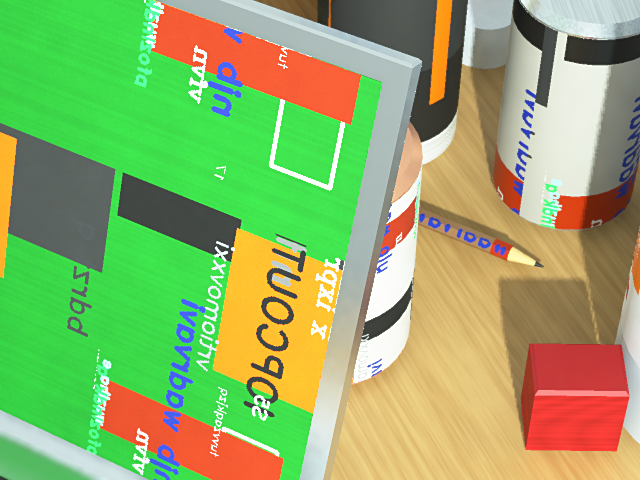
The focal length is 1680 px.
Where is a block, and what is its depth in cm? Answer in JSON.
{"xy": [574, 397], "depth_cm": 66.1}
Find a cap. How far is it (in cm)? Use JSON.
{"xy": [487, 33], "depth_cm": 83.6}
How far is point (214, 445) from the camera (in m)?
0.629
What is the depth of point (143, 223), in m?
0.606
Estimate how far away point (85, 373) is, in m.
0.645
